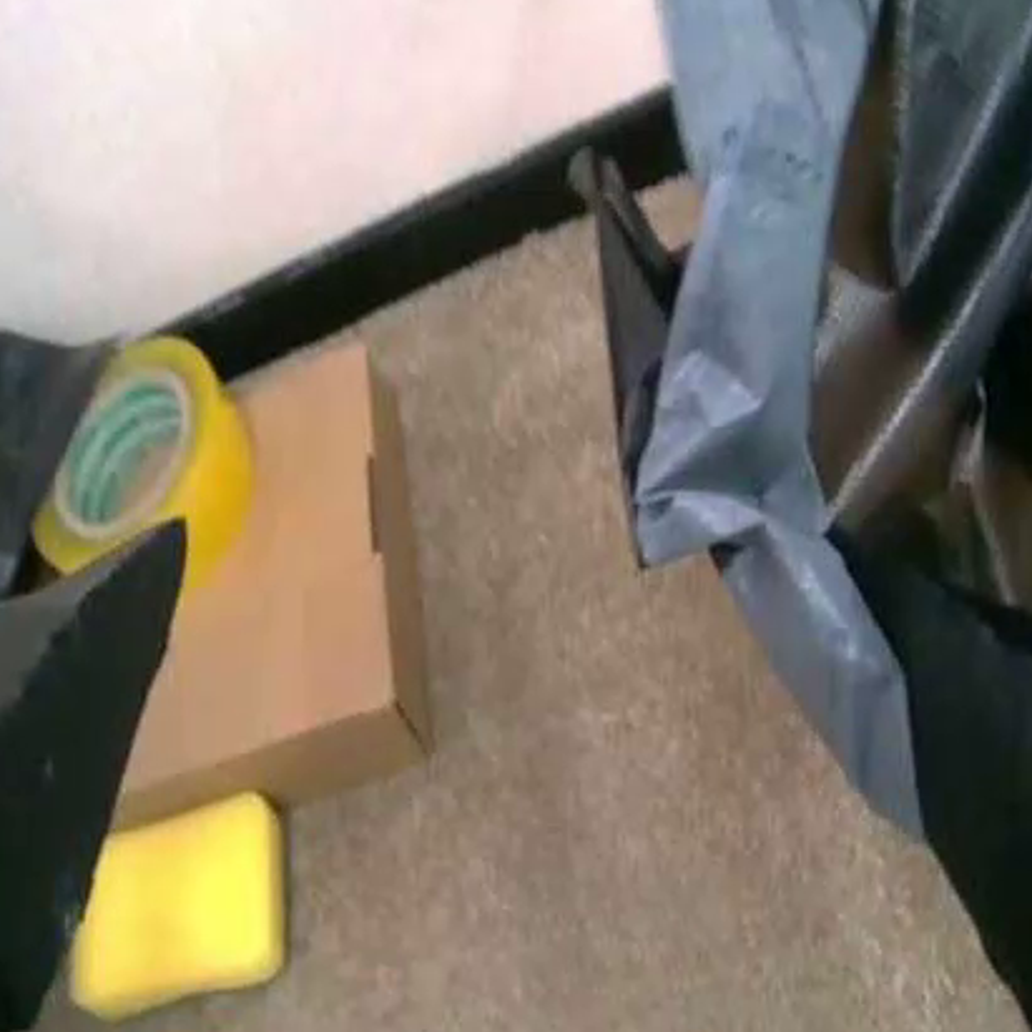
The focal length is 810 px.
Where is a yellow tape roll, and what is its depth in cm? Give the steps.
Location: (161, 448)
Edges: (76, 435), (245, 511)
Size in pixels = √((245 − 76)² + (511 − 435)²) = 185 px
Physical size ≈ 10.4 cm
Distance from the camera = focal length × physical size / size in pixels = 810 × 10.4 / 185 = 45.5 cm
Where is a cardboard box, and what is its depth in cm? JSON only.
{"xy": [290, 691], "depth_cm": 39.1}
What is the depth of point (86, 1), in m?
0.44
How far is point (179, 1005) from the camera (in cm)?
41.2
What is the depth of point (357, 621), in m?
0.39
